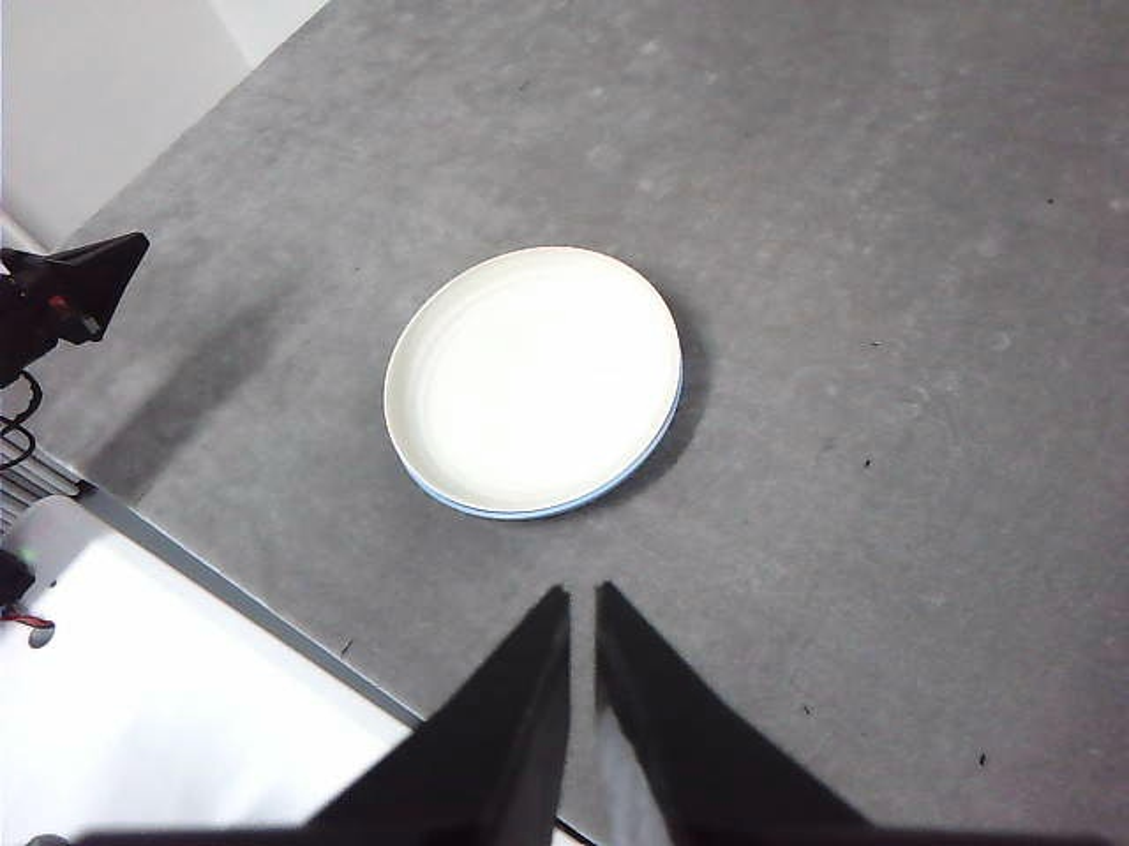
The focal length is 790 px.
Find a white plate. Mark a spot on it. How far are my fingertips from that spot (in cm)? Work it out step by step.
Where the fingertips would meet: pixel (585, 611), depth ≈ 12.3 cm
White plate: pixel (535, 374), depth ≈ 54.9 cm
Forward = object depth − fingertip depth = 54.9 − 12.3 = 42.6 cm
Right of the fingertips ≈ -3.1 cm
Down from the fingertips ≈ -6.2 cm
Straight-line distance = √(forward² + right² + down²) = √(42.6² + (-3.1)² + (-6.2)²) = 43.2 cm
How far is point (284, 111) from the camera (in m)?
0.81
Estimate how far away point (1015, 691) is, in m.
0.39
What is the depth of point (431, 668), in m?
0.47
